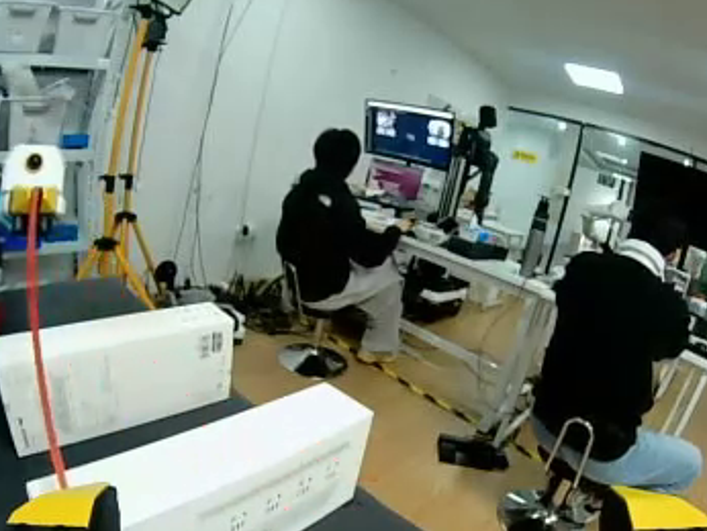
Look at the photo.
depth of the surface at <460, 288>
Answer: 3.38 m.
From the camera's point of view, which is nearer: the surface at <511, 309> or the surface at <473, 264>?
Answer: The surface at <473, 264>.
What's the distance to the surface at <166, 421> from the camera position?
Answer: 0.44 m.
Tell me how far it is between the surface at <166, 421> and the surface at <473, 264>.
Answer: 1.61 m.
